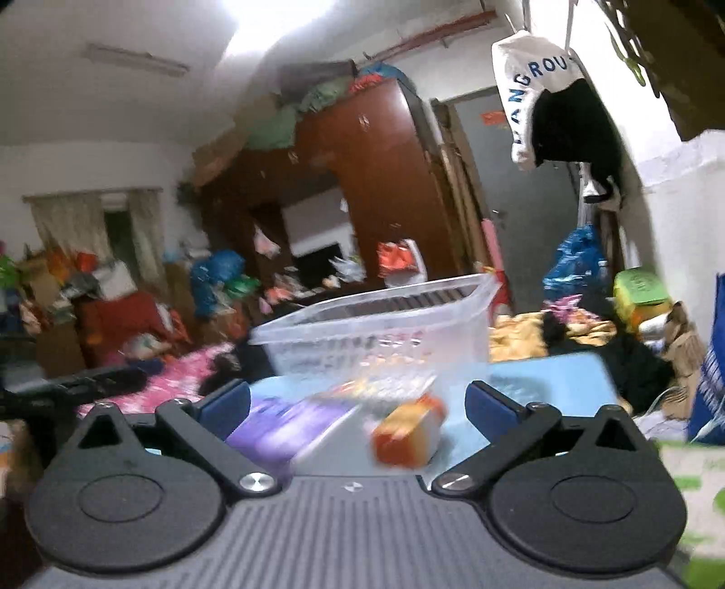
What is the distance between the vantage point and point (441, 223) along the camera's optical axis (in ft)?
8.033

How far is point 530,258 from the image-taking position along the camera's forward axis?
2451 mm

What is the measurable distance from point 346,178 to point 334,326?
2.607 m

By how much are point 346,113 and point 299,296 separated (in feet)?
5.744

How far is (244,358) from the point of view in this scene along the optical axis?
4.941ft

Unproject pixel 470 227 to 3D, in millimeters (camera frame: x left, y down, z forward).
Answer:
(-914, -626, 2661)

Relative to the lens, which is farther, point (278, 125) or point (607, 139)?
point (278, 125)

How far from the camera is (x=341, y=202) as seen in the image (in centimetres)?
331.9

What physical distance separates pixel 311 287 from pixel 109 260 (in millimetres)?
2138

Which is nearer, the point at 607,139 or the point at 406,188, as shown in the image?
the point at 607,139

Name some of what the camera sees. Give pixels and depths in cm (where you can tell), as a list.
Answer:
- purple pack (276, 425)
- orange box (408, 430): 25.3 cm
- light blue table (552, 375): 35.3 cm
- clear basket (379, 335)

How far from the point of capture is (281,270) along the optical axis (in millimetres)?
3529

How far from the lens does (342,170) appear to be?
2704 mm

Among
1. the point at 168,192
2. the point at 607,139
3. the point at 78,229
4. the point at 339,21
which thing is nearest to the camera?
the point at 607,139

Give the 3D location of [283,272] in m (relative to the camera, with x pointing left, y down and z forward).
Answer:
(0.808, -0.318, 3.514)

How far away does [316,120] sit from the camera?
105.51 inches

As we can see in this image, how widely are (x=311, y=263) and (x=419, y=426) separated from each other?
319.7 cm

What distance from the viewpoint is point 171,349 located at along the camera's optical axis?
285.5 cm
